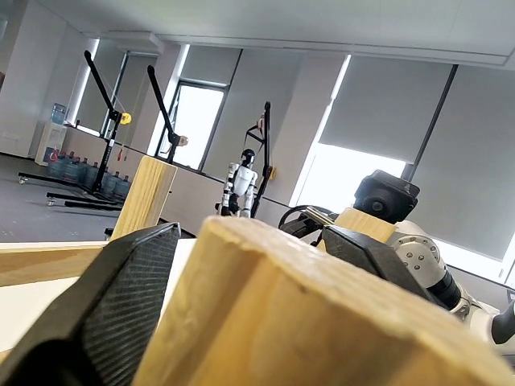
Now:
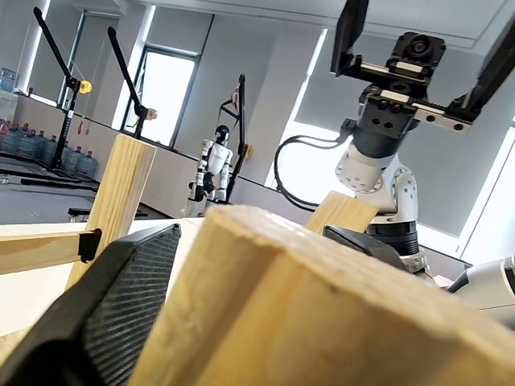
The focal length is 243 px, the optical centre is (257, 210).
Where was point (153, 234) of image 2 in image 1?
on the gripper
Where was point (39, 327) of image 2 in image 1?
on the gripper
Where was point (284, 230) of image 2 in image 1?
moved
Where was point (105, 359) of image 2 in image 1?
on the gripper
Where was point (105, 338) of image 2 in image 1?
on the gripper
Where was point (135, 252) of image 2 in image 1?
on the gripper
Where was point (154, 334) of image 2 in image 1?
on the gripper
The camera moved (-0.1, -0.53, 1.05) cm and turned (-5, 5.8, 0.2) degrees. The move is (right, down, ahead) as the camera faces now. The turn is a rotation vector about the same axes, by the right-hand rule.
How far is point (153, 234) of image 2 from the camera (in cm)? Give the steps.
Same point in image 1: it moves with the camera, so can't triangulate
Depth by eye: about 8.3 cm
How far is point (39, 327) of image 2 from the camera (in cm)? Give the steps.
Same point in image 1: it moves with the camera, so can't triangulate
Depth by eye: about 5.7 cm
